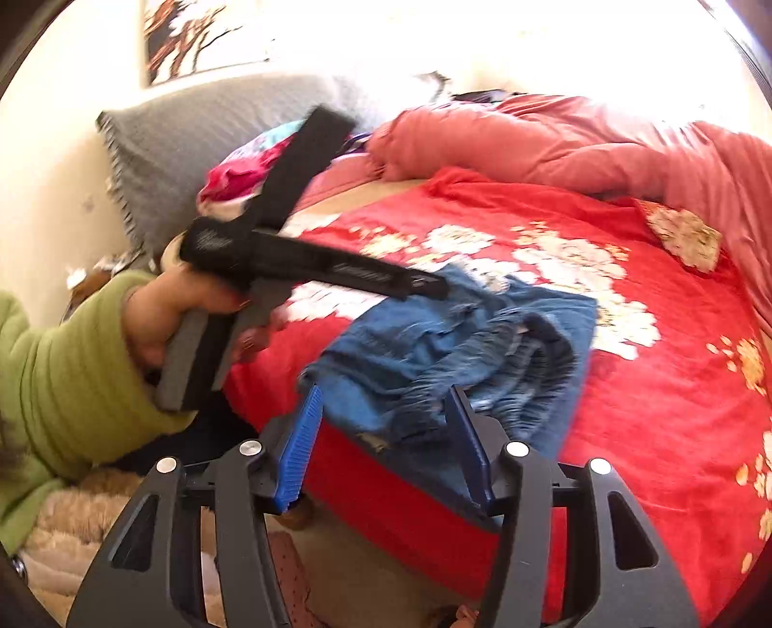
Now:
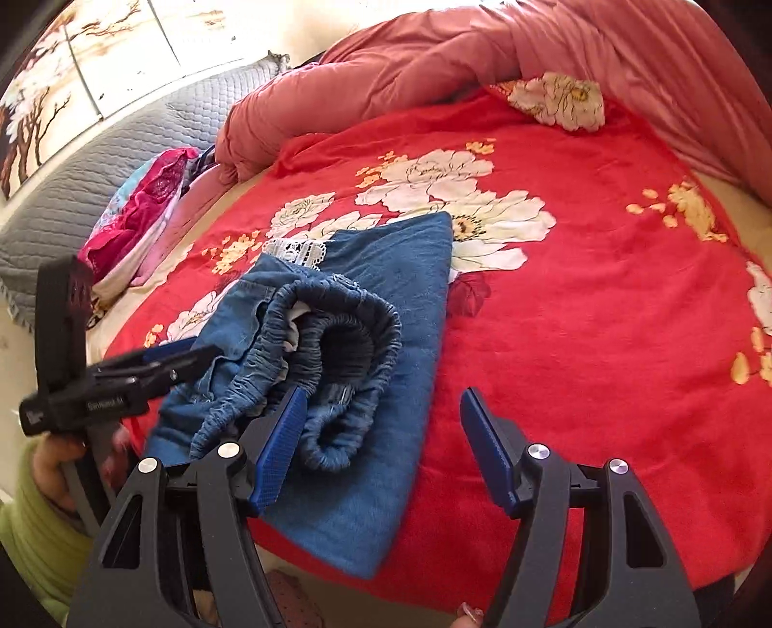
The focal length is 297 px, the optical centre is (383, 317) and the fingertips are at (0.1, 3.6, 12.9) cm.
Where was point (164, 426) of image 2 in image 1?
[344, 367]
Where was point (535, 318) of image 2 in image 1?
[637, 396]
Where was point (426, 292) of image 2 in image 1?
[581, 351]
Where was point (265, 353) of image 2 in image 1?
[493, 347]
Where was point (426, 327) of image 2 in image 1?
[579, 374]
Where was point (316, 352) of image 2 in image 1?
[526, 360]
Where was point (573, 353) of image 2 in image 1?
[654, 426]
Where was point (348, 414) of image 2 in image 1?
[527, 408]
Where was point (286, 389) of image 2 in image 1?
[495, 377]
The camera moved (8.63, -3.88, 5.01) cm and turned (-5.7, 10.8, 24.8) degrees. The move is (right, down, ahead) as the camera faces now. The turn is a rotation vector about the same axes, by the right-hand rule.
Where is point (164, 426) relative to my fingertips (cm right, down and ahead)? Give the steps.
In image 1: (344, 367)
Lens distortion: too large to triangulate
Depth by eye ≈ 14.2 cm
Right of the camera ≈ -14.1 cm
Down from the camera ≈ 7.0 cm
Offset = (right, down, depth) − fingertips = (-14.1, 7.0, 14.2) − (0.1, 3.6, 12.9) = (-14.2, 3.4, 1.3) cm
Between the fingers? no
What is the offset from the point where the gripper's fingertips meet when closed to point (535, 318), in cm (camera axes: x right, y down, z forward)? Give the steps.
In image 1: (637, 396)
Lens distortion: too large to triangulate
Depth by eye ≈ 15.1 cm
Right of the camera ≈ 8.5 cm
Down from the camera ≈ 0.0 cm
Offset = (right, down, depth) − fingertips = (8.5, 0.0, 15.1) − (0.1, 3.6, 12.9) = (8.4, -3.6, 2.2) cm
Between the fingers? no
